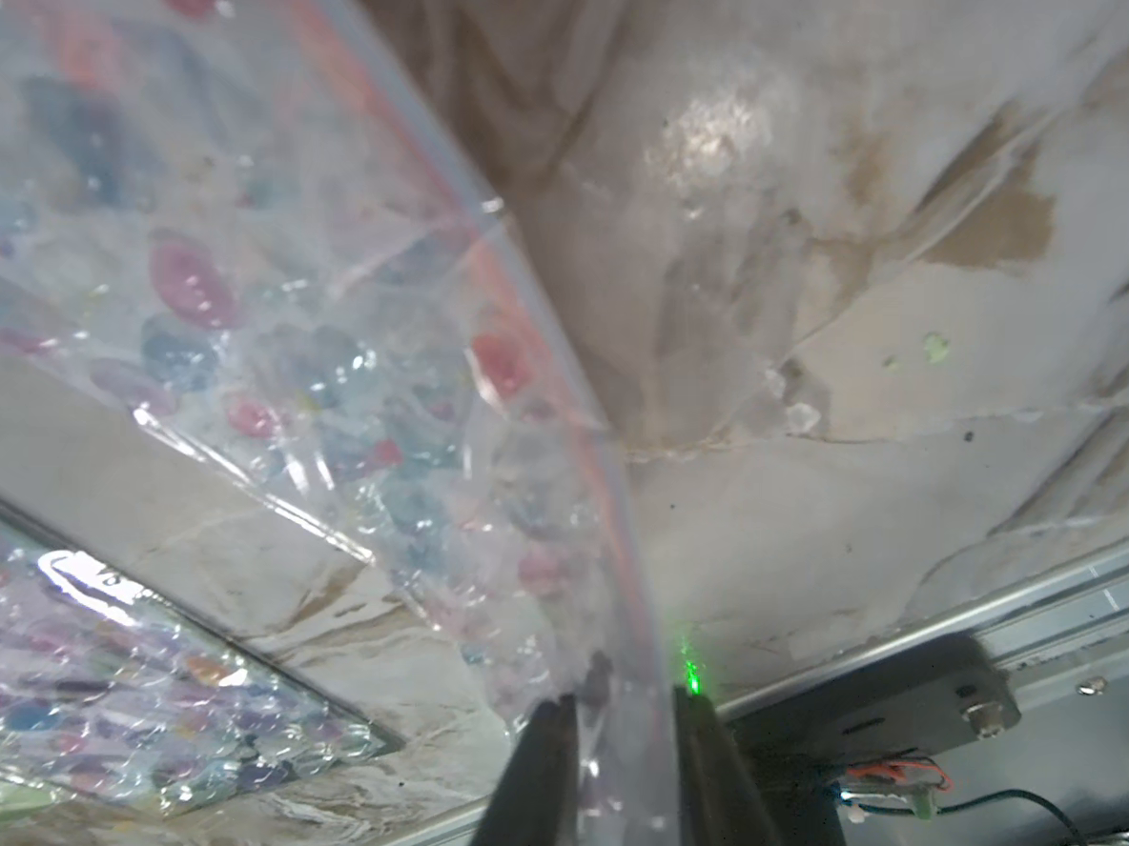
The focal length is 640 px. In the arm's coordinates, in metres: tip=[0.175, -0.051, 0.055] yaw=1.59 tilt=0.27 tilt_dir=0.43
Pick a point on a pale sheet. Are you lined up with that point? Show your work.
Pale sheet: at (168, 192)
Spot straight below the gripper: (605, 473)
Error right in the image ≈ -0.056 m
Error up in the image ≈ 0.062 m
Image right, in the arm's axes = (cos(yaw), sin(yaw)) = (cos(1.59), sin(1.59)) = (-0.019, 1.000)
Image up, in the arm's axes = (-sin(yaw), cos(yaw)) = (-1.000, -0.019)
Move = error right · image right + error up · image up = -0.056 · (-0.019, 1.000) + 0.062 · (-1.000, -0.019) = (-0.061, -0.057) m
New position = tip + move = (0.175, -0.051) + (-0.061, -0.057) = (0.114, -0.108) m
Length of the move = √((-0.061)² + (-0.057)²) = 0.083 m
Lined up (within 0.02 m)? 0.083 ≥ 0.02, so no
